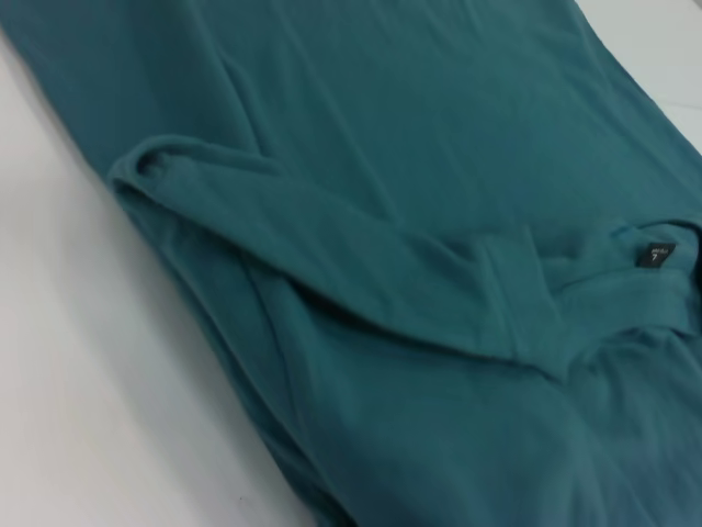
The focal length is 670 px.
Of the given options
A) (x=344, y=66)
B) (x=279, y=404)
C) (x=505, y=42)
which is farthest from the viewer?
(x=505, y=42)

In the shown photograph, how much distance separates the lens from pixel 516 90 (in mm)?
464

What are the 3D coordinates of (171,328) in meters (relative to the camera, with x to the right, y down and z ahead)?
(-0.060, 0.021, 0.231)

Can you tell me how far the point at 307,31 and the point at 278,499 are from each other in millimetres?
275

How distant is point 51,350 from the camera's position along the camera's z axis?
0.21m

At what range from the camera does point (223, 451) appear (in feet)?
0.70

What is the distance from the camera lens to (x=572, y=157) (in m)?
0.44

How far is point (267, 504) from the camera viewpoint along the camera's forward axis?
0.21m

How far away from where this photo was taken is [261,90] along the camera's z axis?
1.096 feet

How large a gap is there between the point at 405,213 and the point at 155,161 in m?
0.12

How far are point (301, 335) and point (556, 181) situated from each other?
0.25 meters

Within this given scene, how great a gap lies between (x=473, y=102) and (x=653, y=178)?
0.15 meters

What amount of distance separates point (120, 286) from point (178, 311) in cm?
2.1

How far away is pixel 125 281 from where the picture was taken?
235 mm

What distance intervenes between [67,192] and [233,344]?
0.09m

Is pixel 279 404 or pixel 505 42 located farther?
pixel 505 42

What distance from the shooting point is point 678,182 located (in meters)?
0.49

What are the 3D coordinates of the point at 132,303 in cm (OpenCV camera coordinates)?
(-7.3, 1.2, 23.1)

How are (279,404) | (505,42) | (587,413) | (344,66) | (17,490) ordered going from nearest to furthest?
(17,490) < (279,404) < (587,413) < (344,66) < (505,42)

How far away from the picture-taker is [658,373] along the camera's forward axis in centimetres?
32.9

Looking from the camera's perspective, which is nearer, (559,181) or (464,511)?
(464,511)

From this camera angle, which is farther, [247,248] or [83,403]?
[247,248]

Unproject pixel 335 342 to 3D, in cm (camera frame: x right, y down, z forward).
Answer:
(-0.3, 2.7, 24.7)
